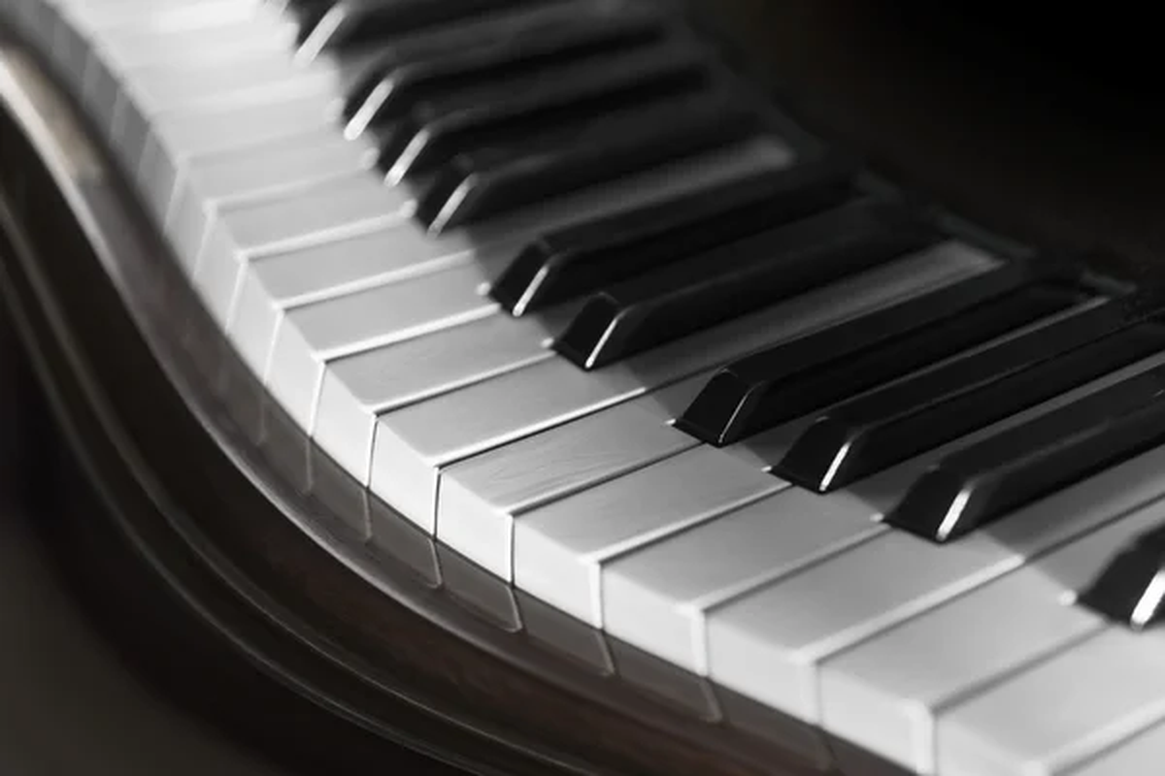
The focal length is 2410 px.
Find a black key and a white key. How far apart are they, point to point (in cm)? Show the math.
Black key: at (866, 354), depth ≈ 50.0 cm
White key: at (599, 390), depth ≈ 50.1 cm
Offset in the image plane ≈ 5.6 cm
Depth offset = 50.1 − 50.0 = 0.1 cm
Distance = √(offset in the image plane² + depth offset²) = √(5.6² + 0.1²) = 5.6 cm
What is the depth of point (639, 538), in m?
0.452
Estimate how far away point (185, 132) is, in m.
0.594
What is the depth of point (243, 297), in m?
0.535
